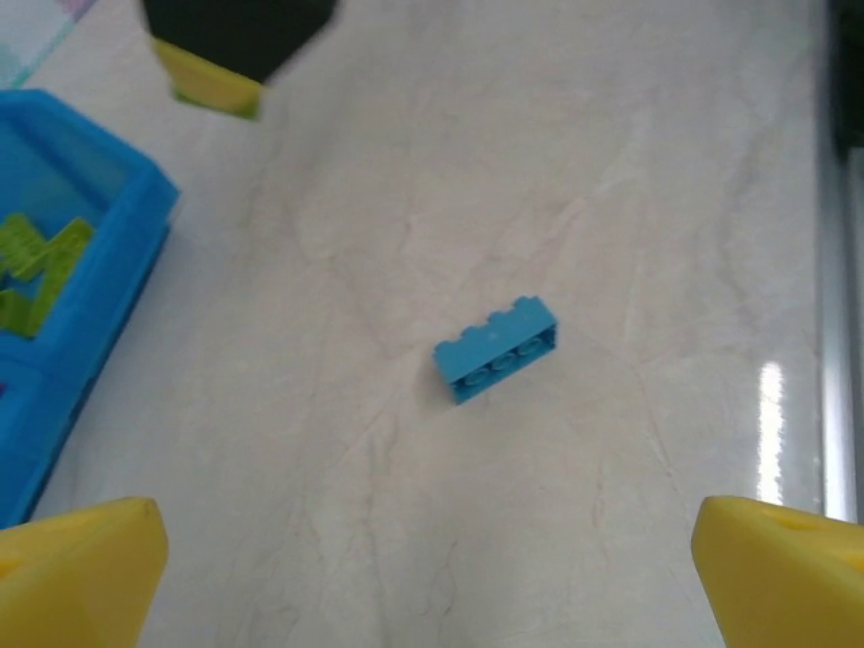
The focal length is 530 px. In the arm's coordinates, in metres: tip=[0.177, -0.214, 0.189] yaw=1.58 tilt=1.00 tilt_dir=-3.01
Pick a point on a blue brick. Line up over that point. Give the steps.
Blue brick: at (490, 351)
Going straight down, the gripper lands at: (504, 593)
Offset right in the picture: about 0.005 m (measured parallel to the ground, though from here the point appears left of the landing spot)
Offset up in the picture: about 0.107 m
Picture right, in the arm's axes = (cos(yaw), sin(yaw)) = (cos(1.58), sin(1.58)) = (-0.009, 1.000)
Picture up, in the arm's axes = (-sin(yaw), cos(yaw)) = (-1.000, -0.009)
Move = offset right * picture right + offset up * picture up = 0.005 * (-0.009, 1.000) + 0.107 * (-1.000, -0.009) = (-0.107, 0.004) m
Target = tip + move = (0.177, -0.214) + (-0.107, 0.004) = (0.070, -0.210) m
Length of the move = sqrt((-0.107)^2 + 0.004^2) = 0.107 m
Lined up already (within 0.02 m)? 0.107 >= 0.02, so no
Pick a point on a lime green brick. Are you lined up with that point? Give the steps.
Lime green brick: at (22, 243)
Going straight down, the gripper lands at: (504, 593)
Offset right in the picture: about -0.341 m
Offset up in the picture: about 0.243 m
Picture right, in the arm's axes = (cos(yaw), sin(yaw)) = (cos(1.58), sin(1.58)) = (-0.009, 1.000)
Picture up, in the arm's axes = (-sin(yaw), cos(yaw)) = (-1.000, -0.009)
Move = offset right * picture right + offset up * picture up = -0.341 * (-0.009, 1.000) + 0.243 * (-1.000, -0.009) = (-0.240, -0.343) m
Target = tip + move = (0.177, -0.214) + (-0.240, -0.343) = (-0.063, -0.557) m
Length of the move = sqrt((-0.240)^2 + (-0.343)^2) = 0.419 m
Lined up (within 0.02 m)? 0.419 >= 0.02, so no
